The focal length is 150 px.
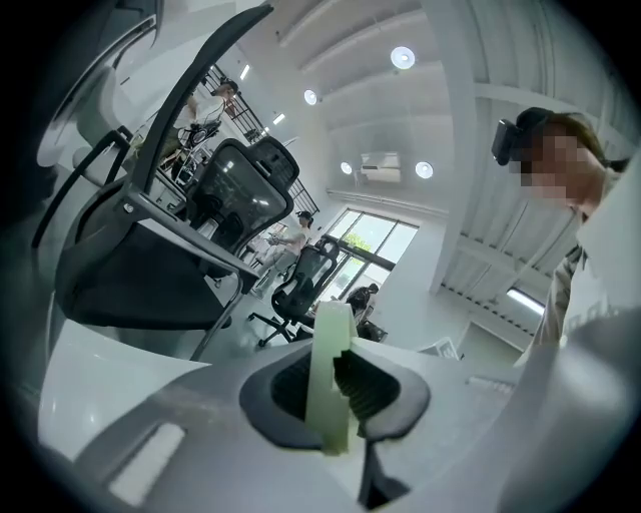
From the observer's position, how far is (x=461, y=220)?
1.352m

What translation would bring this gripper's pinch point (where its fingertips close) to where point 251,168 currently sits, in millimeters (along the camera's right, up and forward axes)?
(-358, 491, 504)

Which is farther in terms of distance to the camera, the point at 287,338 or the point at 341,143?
the point at 341,143

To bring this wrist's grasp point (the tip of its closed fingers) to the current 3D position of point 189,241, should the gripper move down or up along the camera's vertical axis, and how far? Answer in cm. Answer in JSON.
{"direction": "up", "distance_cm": 8.2}

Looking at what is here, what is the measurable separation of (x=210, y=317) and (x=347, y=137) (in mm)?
6606

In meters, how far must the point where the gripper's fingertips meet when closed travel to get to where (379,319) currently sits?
3.740

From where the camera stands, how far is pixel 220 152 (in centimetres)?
54.0

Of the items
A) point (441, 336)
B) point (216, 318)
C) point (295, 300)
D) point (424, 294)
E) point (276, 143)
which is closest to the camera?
point (216, 318)

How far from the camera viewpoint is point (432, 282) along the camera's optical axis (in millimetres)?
2783

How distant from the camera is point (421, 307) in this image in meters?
3.052

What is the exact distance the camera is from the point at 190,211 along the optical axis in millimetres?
527

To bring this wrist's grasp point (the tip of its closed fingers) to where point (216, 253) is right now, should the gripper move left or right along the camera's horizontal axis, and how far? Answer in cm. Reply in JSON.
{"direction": "left", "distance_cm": 20.5}

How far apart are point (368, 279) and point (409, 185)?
3651 mm

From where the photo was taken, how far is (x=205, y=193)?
1.964 ft

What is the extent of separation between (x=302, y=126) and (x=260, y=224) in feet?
20.928

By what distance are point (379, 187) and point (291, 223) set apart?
12.877 ft

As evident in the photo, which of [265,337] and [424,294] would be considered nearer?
[265,337]

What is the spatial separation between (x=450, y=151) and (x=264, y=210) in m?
4.983

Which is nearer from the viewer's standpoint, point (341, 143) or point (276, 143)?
point (276, 143)

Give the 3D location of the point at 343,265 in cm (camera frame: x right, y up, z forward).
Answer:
(60.5, -15.8, 509.6)

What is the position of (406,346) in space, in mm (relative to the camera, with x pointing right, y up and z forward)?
(1730, -1841, 2755)

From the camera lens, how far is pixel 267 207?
73.9 cm

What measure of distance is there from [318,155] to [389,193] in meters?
3.433

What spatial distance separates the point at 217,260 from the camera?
24.8 centimetres

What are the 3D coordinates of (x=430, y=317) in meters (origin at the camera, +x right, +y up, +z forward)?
(2.325, -1.260, 2.842)

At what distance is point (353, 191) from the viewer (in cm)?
597.2

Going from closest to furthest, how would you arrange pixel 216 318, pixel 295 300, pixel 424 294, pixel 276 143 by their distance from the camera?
pixel 216 318 → pixel 276 143 → pixel 295 300 → pixel 424 294
